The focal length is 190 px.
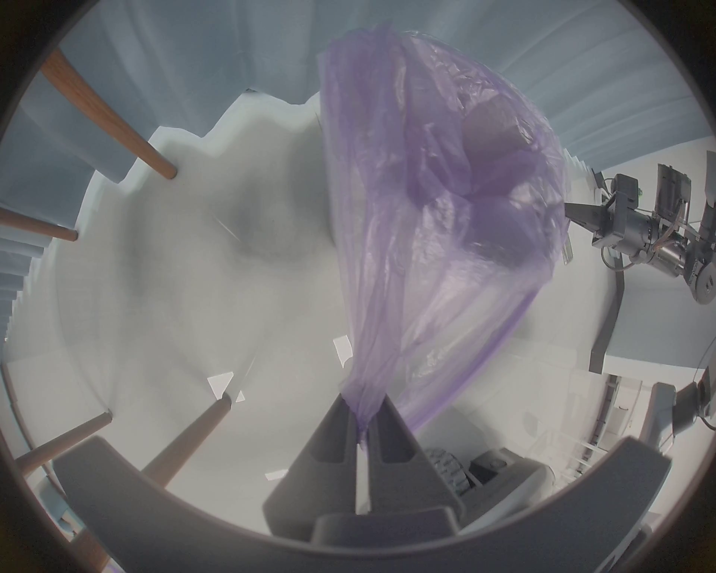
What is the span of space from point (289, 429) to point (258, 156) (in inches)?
19.08

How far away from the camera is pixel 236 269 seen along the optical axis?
27.4 centimetres

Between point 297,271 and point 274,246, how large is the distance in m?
0.055

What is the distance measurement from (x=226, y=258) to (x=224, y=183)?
5.31 inches

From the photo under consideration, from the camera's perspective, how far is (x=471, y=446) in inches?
14.79

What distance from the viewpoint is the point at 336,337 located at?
1.008 feet

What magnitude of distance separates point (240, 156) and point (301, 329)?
1.070 ft

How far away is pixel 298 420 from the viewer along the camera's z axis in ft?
0.926

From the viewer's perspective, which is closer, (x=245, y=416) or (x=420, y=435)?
(x=245, y=416)

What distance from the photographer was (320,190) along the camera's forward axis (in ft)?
1.007

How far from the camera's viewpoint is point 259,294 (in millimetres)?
281

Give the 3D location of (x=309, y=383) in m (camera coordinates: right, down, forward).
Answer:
(-0.080, 0.160, 0.291)

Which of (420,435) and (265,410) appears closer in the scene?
(265,410)

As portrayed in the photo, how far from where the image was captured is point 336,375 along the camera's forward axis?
30.3 cm

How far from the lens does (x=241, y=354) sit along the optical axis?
10.58 inches

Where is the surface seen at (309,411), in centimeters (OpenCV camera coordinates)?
(-8.2, 21.2, 28.8)

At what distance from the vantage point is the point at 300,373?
28.9 cm

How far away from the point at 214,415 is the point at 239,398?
0.061 m

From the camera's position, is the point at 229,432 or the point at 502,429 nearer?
the point at 229,432

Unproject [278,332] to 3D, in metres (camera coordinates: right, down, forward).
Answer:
(-0.125, 0.073, 0.285)

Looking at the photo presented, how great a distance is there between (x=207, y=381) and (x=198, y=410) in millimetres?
66
